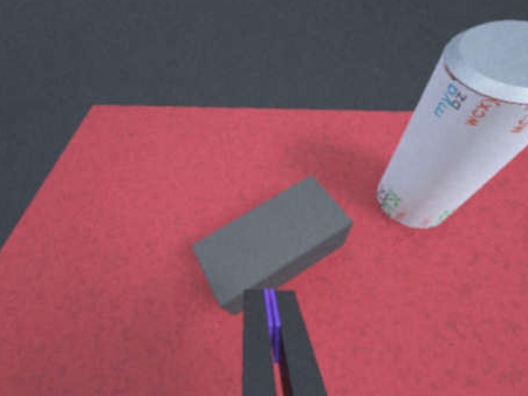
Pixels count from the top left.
From the gripper's perspective, how far above or below its aim is the can? (in millimeters)
up: 68 millimetres
Still short of the box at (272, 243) after the jaws advance 50 millimetres straight ahead? Return a boolean.
true
What lateral offset do the fingertips have to make up to be aligned with the box? (in millimeters)
right: 9 millimetres
How far do I shift left or right to line up with the can? (in millimeters)
right: 91 millimetres
Looking at the image, how far left or right of the fingertips is the spot at (138, 149)? (in millimeters)
left: 124 millimetres
